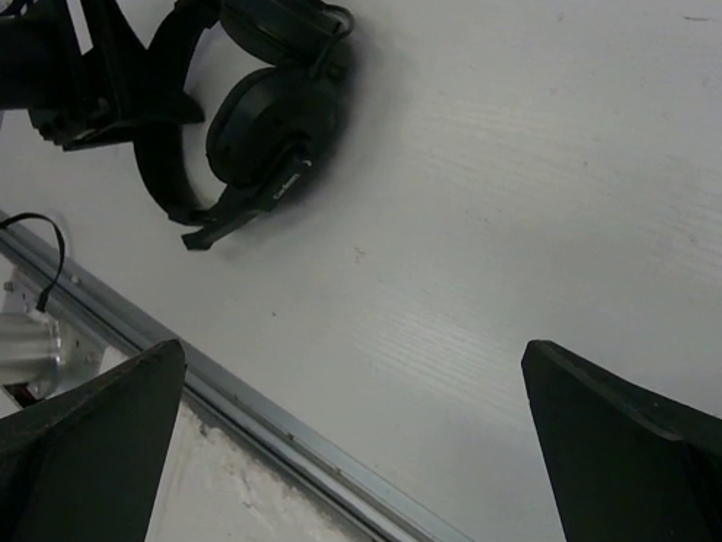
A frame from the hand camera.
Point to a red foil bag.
Not visible.
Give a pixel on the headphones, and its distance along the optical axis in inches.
(x=258, y=99), 12.4 inches
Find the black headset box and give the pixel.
Not in frame.
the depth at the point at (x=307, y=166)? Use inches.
13.5
